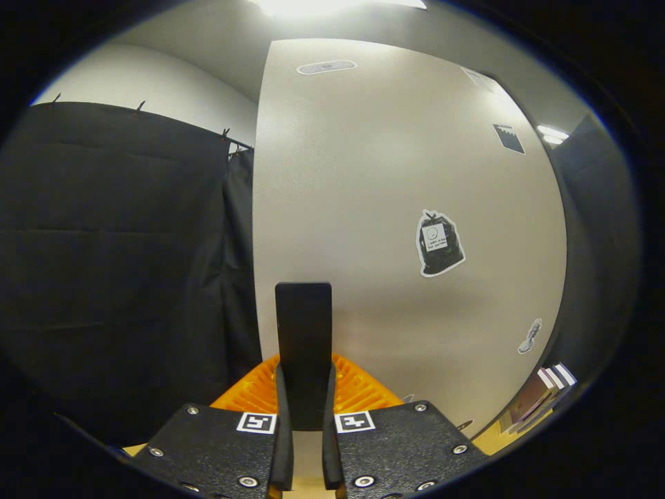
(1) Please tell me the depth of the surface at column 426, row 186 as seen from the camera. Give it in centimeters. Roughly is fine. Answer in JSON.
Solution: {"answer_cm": 18}
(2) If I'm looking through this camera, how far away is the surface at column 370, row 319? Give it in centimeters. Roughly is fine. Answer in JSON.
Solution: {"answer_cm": 18}
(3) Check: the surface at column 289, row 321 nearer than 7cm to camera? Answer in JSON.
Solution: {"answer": false}
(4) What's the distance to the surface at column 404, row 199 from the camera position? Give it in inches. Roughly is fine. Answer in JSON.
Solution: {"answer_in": 7}
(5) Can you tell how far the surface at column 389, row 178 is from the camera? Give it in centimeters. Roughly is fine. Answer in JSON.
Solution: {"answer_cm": 18}
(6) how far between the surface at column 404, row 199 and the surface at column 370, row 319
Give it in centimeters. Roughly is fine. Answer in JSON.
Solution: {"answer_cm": 12}
